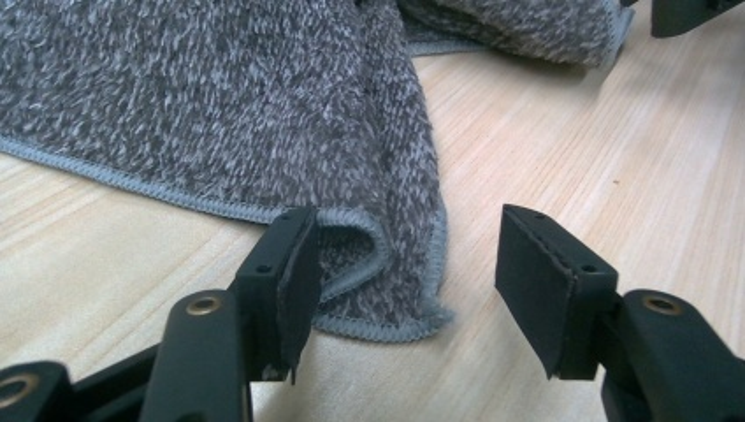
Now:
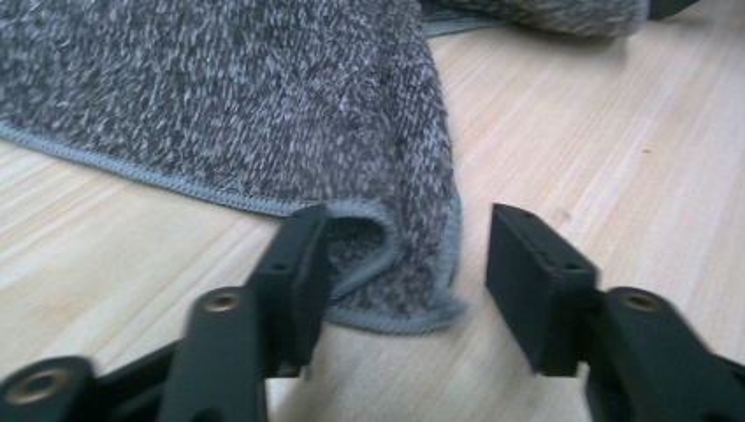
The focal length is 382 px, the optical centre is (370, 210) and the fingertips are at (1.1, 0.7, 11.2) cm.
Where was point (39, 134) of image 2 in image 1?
[9, 137]
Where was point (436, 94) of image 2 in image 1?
[421, 108]
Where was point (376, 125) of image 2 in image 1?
[360, 134]
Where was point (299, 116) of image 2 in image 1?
[282, 123]
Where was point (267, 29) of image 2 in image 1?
[252, 36]
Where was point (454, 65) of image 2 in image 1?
[434, 89]
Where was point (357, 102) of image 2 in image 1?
[341, 111]
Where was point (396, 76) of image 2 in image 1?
[382, 91]
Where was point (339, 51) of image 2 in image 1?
[324, 61]
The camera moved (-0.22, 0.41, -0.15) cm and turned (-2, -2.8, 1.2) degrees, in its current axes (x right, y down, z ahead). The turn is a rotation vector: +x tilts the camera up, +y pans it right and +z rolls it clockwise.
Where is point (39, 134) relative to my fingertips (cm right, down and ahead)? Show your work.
Same point in image 1: (9, 137)
Lens distortion: small
Without the rotation = (9, 137) rotated by (2, 2.8, -1.2) degrees = (39, 134)
Shift in x = 39 − 39 = 0 px, too small to triangulate
Depth ≈ 13.1 cm
Right of the camera = (x − centre x) × depth ÷ focal length = (39 − 370) × 13.1 ÷ 382 = -11.4 cm
Down from the camera = (y − centre y) × depth ÷ focal length = (134 − 210) × 13.1 ÷ 382 = -2.6 cm
From the fingertips = (right, down, depth) − fingertips = (-11.4, -2.6, 13.1) − (1.1, 0.7, 11.2) = (-12.5, -3.3, 1.9) cm
Between the fingers? no
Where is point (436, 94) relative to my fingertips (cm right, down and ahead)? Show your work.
Same point in image 1: (421, 108)
Lens distortion: too large to triangulate
Depth ≈ 13.0 cm
Right of the camera = (x − centre x) × depth ÷ focal length = (436 − 370) × 13.0 ÷ 382 = 2.2 cm
Down from the camera = (y − centre y) × depth ÷ focal length = (94 − 210) × 13.0 ÷ 382 = -3.9 cm
From the fingertips = (right, down, depth) − fingertips = (2.2, -3.9, 13.0) − (1.1, 0.7, 11.2) = (1.1, -4.6, 1.8) cm
Between the fingers? no
